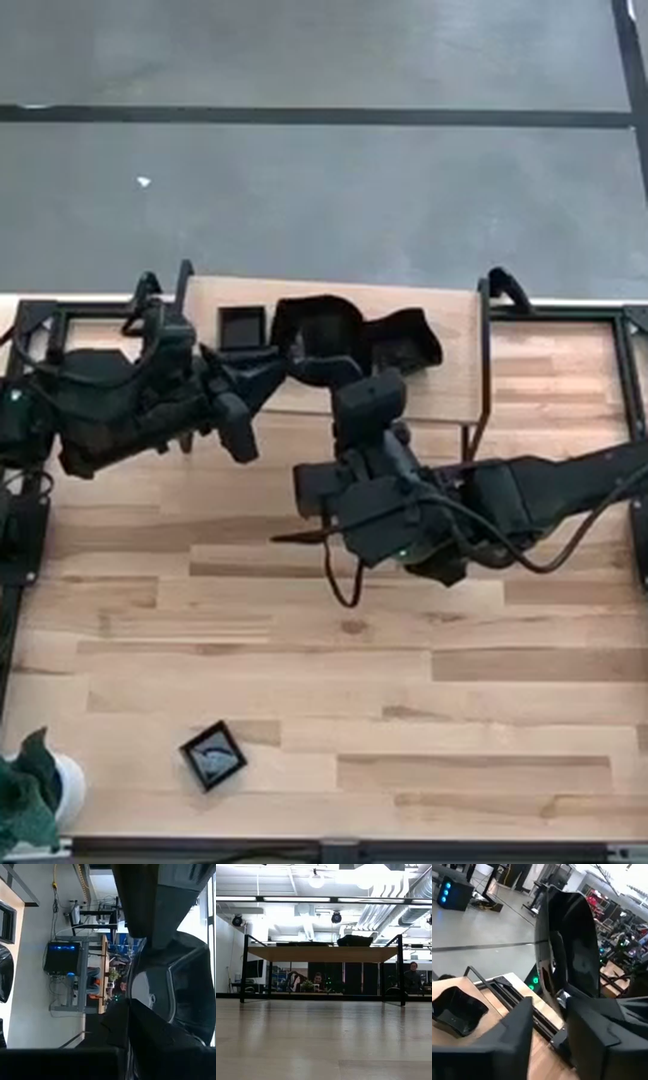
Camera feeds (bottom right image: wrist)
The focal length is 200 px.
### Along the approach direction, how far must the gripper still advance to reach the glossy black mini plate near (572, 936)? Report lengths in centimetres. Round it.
4 centimetres along the approach axis.

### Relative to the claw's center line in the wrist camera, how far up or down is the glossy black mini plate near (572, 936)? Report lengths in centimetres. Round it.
Target offset 3 centimetres up.

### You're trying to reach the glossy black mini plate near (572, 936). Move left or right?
right

